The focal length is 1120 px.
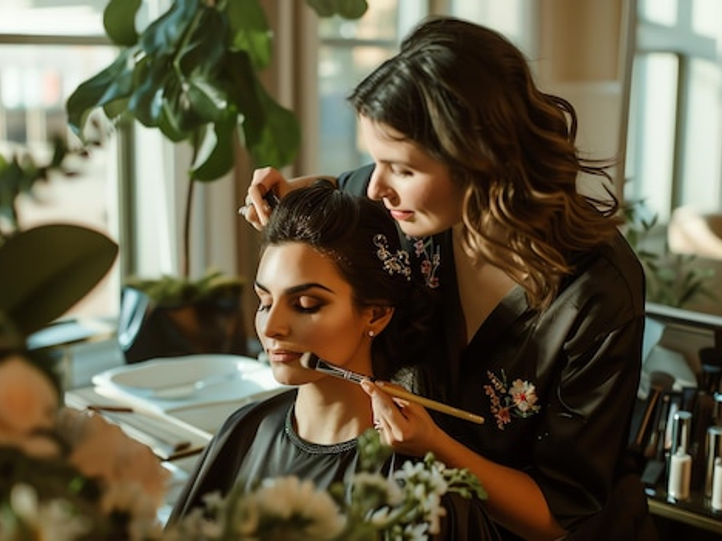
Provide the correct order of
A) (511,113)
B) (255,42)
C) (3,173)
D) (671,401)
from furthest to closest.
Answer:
(255,42)
(671,401)
(511,113)
(3,173)

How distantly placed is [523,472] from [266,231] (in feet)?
1.47

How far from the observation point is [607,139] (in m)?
2.94

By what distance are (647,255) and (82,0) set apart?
1295 millimetres

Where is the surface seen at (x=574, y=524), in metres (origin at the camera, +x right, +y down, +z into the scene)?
(0.27, 0.32, 1.43)

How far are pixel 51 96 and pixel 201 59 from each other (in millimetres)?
471

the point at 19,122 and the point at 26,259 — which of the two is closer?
the point at 26,259

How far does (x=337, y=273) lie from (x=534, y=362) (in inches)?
11.6

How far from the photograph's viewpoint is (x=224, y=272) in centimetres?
263

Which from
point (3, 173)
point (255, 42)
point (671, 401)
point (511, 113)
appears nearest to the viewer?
point (3, 173)

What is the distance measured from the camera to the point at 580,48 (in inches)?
129

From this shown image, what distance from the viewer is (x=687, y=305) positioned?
2191 mm

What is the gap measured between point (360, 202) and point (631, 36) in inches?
48.5

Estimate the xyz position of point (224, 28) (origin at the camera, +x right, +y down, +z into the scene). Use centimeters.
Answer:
(-26, -45, 210)

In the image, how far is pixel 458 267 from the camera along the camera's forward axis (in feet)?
5.12

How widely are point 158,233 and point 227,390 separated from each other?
0.75m

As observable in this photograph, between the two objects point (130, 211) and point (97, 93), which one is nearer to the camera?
point (97, 93)

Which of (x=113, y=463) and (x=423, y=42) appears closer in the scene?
(x=113, y=463)

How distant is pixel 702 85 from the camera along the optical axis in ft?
7.58

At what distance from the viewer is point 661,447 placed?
1.86 meters

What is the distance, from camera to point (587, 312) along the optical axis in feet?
4.64

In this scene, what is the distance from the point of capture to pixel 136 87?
2.08m

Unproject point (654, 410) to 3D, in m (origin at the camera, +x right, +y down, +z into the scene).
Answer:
(0.49, 0.23, 1.85)
